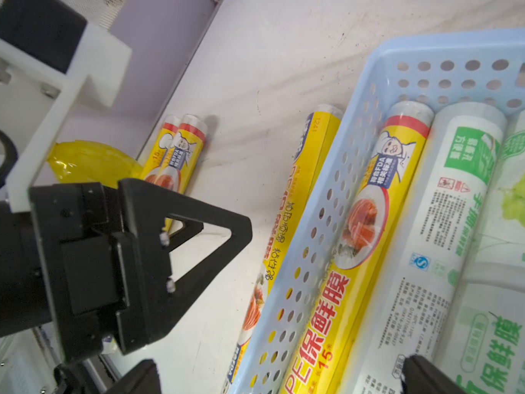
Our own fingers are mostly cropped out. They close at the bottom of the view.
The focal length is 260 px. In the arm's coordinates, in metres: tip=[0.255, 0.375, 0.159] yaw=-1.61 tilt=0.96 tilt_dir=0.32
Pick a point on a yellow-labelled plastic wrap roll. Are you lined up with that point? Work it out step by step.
Yellow-labelled plastic wrap roll: pixel (315, 372)
Spot straight below the gripper: (346, 360)
Gap right in the picture ~ -0.023 m
Gap up in the picture ~ -0.008 m
Picture right, in the arm's axes = (cos(yaw), sin(yaw)) = (cos(-1.61), sin(-1.61)) = (-0.039, -0.999)
Picture up, in the arm's axes = (-sin(yaw), cos(yaw)) = (0.999, -0.039)
Move = gap right * picture right + gap up * picture up = -0.023 * (-0.039, -0.999) + (-0.008) * (0.999, -0.039) = (-0.007, 0.023) m
Goal = tip + move = (0.255, 0.375) + (-0.007, 0.023) = (0.248, 0.398) m
Length of the move = sqrt((-0.007)**2 + 0.023**2) = 0.024 m
Lined up (within 0.02 m)? 0.024 >= 0.02, so no
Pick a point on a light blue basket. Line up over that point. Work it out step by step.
Light blue basket: pixel (417, 67)
Spot straight below the gripper: (346, 360)
Gap right in the picture ~ 0.081 m
Gap up in the picture ~ 0.189 m
Picture right, in the arm's axes = (cos(yaw), sin(yaw)) = (cos(-1.61), sin(-1.61)) = (-0.039, -0.999)
Picture up, in the arm's axes = (-sin(yaw), cos(yaw)) = (0.999, -0.039)
Move = gap right * picture right + gap up * picture up = 0.081 * (-0.039, -0.999) + 0.189 * (0.999, -0.039) = (0.186, -0.088) m
Goal = tip + move = (0.255, 0.375) + (0.186, -0.088) = (0.441, 0.287) m
Length of the move = sqrt(0.186**2 + (-0.088)**2) = 0.206 m
Lined up before moving (within 0.02 m)? 0.206 >= 0.02, so no
